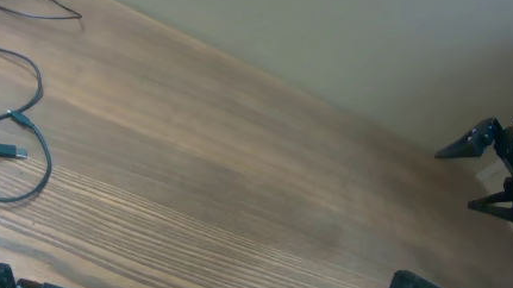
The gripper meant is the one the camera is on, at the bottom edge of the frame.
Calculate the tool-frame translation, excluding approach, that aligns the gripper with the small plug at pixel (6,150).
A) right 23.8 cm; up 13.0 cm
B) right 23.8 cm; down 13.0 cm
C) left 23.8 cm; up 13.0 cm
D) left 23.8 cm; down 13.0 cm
D) left 23.8 cm; down 13.0 cm

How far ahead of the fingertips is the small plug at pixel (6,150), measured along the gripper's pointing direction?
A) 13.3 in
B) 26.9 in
A) 13.3 in

